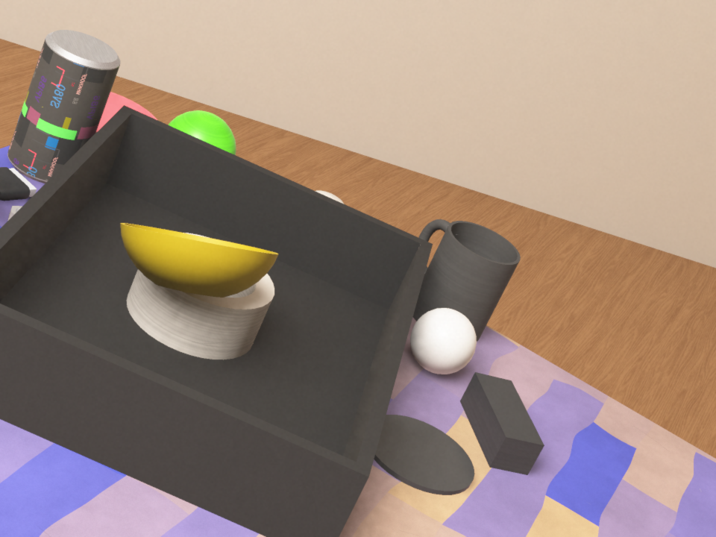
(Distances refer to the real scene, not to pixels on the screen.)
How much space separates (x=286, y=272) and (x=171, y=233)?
0.645 feet

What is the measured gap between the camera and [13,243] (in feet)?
3.45

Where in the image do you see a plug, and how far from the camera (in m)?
(14,186), 1.241 m

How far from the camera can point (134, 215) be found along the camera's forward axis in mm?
1301

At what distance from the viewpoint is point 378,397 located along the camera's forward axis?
1049mm

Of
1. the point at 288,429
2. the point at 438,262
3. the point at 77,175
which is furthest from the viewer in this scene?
the point at 438,262

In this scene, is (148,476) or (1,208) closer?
(148,476)

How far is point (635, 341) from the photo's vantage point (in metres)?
3.80

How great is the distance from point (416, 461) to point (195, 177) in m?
0.35

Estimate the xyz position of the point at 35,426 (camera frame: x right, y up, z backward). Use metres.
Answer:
(-0.213, -0.105, -0.981)

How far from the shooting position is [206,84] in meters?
3.99

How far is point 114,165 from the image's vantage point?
1.32 meters

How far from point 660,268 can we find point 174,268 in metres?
3.42

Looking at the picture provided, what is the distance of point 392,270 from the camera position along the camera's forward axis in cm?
132.5

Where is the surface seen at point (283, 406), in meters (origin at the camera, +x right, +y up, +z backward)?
(-0.057, -0.105, -1.129)

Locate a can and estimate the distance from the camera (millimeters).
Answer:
(63, 102), 1254 millimeters

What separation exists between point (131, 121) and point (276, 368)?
0.28 m

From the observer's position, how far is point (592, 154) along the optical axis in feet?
13.99

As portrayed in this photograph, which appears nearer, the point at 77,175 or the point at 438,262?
the point at 77,175
